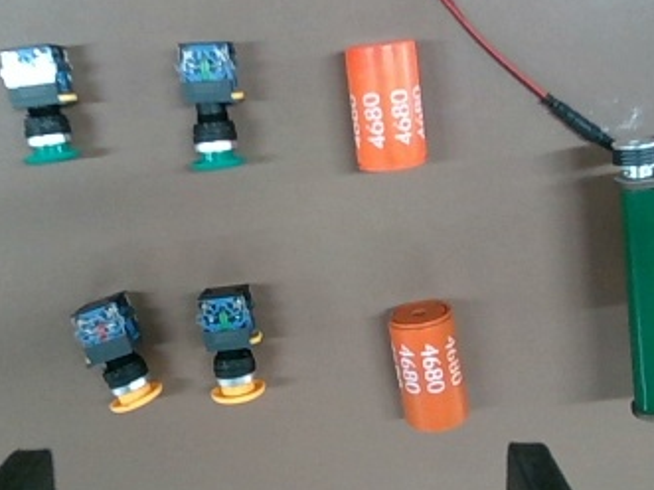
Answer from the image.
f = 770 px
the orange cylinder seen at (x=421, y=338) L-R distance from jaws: right by 6.8 cm
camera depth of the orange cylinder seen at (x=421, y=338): 50.9 cm
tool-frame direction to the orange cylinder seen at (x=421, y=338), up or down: down
